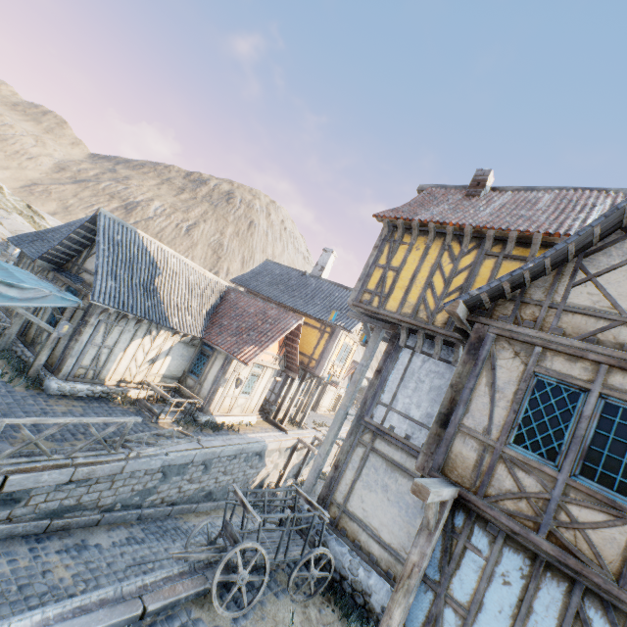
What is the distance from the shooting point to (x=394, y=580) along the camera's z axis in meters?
7.37

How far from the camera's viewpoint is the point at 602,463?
4461 mm

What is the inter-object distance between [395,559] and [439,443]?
12.8ft

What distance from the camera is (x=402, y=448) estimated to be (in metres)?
8.23

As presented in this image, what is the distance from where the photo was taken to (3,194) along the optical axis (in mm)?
27844

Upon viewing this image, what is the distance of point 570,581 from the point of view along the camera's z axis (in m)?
4.36

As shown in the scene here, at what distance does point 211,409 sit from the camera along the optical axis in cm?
1433

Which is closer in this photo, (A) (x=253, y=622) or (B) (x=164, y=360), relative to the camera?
(A) (x=253, y=622)

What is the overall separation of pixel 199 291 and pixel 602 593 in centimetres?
1602

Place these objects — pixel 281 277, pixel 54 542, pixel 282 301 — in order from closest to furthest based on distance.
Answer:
pixel 54 542
pixel 282 301
pixel 281 277

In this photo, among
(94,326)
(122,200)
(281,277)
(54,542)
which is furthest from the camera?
(122,200)

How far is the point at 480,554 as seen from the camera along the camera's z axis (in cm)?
500

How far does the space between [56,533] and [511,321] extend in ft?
37.9

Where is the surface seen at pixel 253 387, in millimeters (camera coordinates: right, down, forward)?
(-3177, 3900, 16531)

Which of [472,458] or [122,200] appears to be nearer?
[472,458]

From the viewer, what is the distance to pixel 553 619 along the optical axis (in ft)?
14.2

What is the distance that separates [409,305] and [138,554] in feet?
33.6

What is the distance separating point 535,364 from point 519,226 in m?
4.14

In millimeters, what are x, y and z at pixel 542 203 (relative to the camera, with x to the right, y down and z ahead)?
(6704, -3230, 9188)

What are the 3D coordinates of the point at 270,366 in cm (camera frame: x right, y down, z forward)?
(-228, 286, 1680)

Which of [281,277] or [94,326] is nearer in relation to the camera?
[94,326]

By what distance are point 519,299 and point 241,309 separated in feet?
43.8

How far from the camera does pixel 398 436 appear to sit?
8.39 meters
